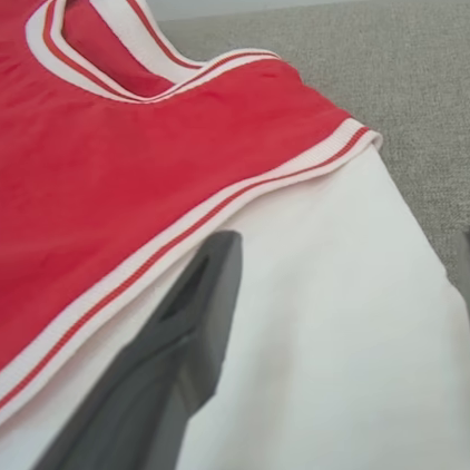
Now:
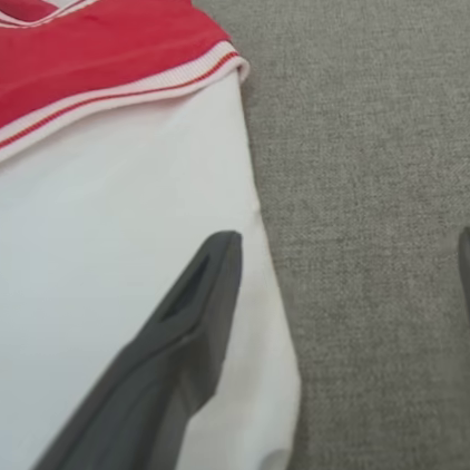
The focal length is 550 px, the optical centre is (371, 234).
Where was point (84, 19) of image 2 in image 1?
[203, 95]
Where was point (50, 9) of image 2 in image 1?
[165, 84]
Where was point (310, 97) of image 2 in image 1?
[418, 185]
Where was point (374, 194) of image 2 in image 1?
out of view
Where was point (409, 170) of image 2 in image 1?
out of view
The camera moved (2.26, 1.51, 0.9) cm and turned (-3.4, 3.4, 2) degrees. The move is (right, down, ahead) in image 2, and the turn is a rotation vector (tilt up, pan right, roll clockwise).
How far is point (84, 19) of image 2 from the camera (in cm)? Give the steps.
Match in image 1: (203, 95)
Lens distortion: small
Corrected for the turn = (203, 95) rotated by (3.4, -3.4, -2) degrees = (158, 63)
Parallax in x = 158 − 84 = 74 px
Pixels from centre = 158 − 371 = -213 px
Depth = (focal length × move right − pixels from centre × move ahead) / parallax = (550 × 2.26 − (-213) × 0.9) / 74 = (1243 − (-191.7)) / 74 = 1434.7 / 74 = 19.4 cm
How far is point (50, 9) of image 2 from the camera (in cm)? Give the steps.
Match in image 1: (165, 84)
Lens distortion: too large to triangulate
Estimated depth ≈ 20.7 cm
